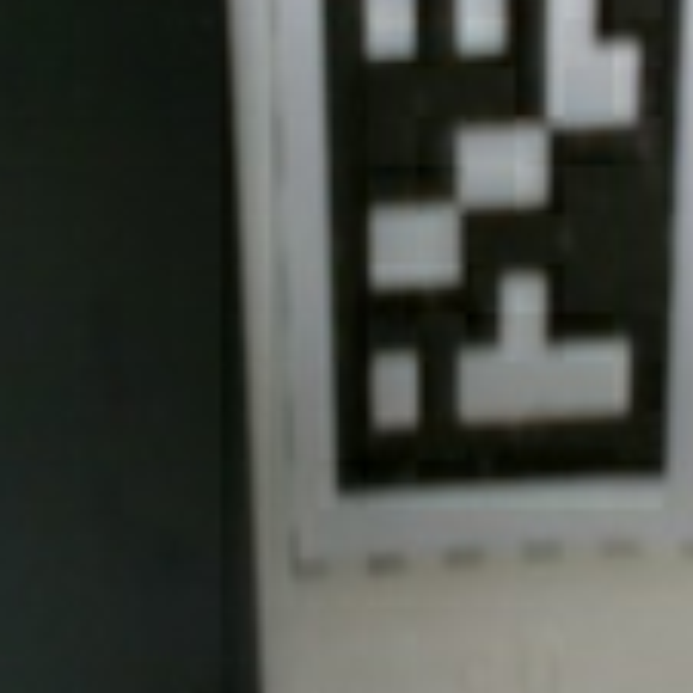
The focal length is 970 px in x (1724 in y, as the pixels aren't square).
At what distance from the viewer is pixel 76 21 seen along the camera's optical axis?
0.205 m

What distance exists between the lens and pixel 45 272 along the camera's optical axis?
0.714 feet

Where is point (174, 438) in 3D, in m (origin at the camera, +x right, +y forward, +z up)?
(-0.039, 0.225, -0.012)

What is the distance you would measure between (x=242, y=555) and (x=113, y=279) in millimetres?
47

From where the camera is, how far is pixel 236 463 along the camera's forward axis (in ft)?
0.740

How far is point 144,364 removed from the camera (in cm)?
22.1

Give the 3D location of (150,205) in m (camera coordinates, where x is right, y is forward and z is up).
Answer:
(-0.042, 0.213, 0.017)

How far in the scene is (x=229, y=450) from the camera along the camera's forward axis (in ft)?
0.738

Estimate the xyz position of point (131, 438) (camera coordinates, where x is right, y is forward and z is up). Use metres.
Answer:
(-0.048, 0.225, -0.012)

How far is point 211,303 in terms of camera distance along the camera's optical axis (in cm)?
21.7

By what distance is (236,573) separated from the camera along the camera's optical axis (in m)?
0.232

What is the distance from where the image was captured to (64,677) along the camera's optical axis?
0.240 metres

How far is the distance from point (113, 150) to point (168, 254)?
0.017m

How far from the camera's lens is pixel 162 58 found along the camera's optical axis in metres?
0.205
